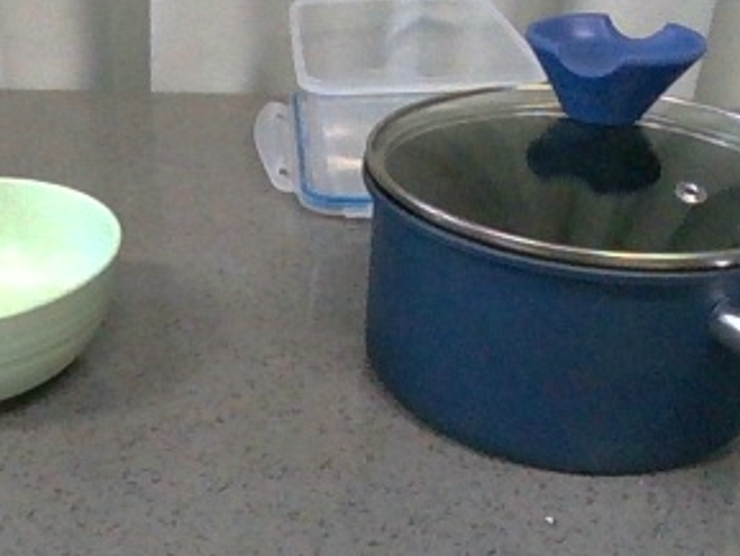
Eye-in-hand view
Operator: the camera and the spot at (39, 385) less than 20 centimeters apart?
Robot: No
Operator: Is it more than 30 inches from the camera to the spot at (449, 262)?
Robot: No
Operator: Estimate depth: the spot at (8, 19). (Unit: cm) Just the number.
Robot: 71.2
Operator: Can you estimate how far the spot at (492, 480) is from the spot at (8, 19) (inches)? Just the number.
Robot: 20.8
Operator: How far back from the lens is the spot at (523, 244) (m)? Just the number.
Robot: 0.321
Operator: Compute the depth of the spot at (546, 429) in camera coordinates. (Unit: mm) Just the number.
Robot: 351
